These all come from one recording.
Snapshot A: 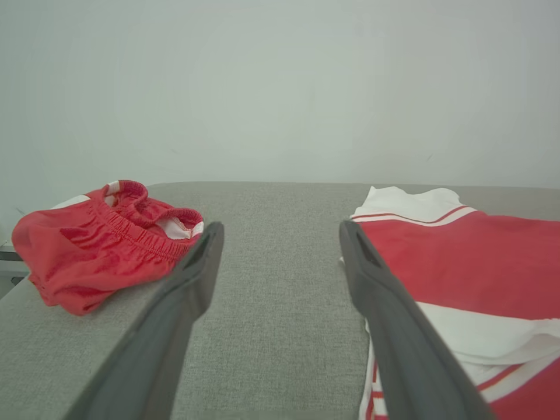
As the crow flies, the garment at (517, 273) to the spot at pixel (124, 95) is 73.2 cm.
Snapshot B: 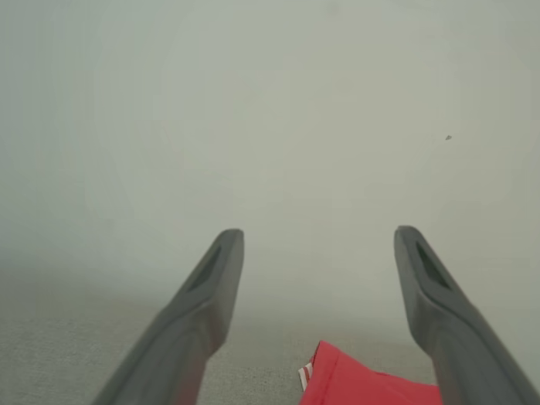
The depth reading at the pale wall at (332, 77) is 41.3 cm.
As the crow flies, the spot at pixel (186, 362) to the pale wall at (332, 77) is 38.7 cm.
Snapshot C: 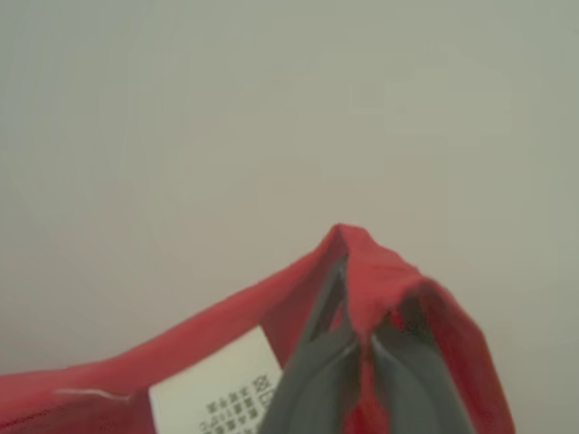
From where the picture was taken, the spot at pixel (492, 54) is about 22.2 cm away.
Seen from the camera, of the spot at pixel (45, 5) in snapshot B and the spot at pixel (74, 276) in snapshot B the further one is the spot at pixel (74, 276) in snapshot B.
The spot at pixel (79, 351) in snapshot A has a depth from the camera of 21.8 cm.
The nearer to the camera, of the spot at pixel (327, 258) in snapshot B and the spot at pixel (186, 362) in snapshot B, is the spot at pixel (186, 362) in snapshot B.
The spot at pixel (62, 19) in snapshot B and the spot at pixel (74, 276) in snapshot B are 31.3 cm apart.
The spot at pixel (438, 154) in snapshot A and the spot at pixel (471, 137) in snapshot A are 7.2 cm apart.
